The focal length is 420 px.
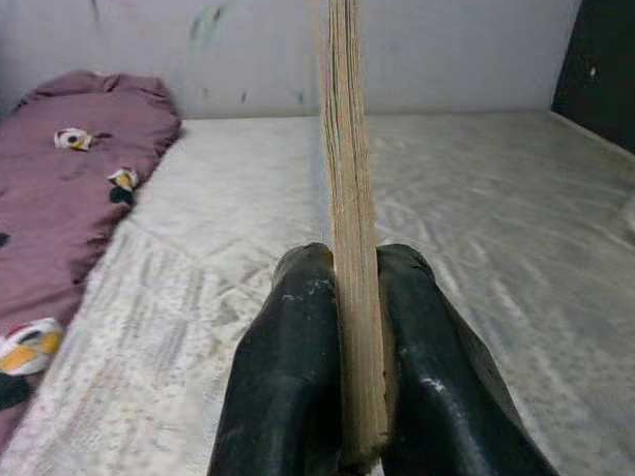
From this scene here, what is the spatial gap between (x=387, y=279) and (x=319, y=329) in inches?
0.67

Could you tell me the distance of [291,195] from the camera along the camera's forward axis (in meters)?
0.908

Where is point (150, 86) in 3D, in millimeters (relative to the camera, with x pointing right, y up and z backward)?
(-499, 455, -1259)

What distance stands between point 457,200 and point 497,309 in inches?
13.28

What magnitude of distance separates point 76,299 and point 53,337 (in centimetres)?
7.8

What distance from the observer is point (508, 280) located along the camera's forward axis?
656mm

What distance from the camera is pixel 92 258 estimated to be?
0.708 m

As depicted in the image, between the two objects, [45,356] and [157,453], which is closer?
[157,453]

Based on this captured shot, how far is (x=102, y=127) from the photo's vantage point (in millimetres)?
1140

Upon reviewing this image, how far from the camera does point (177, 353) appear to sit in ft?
1.787

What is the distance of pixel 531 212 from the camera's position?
33.05 inches

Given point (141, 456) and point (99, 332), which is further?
point (99, 332)

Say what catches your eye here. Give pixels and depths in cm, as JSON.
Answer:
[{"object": "book", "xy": [350, 247], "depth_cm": 7.7}]

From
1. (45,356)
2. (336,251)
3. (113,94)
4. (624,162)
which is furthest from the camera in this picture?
(113,94)

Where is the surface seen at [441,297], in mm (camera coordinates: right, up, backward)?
(21, -10, -71)

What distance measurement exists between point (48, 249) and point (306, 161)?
590mm

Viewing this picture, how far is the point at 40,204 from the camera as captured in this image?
843 millimetres

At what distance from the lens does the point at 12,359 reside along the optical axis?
0.515 metres
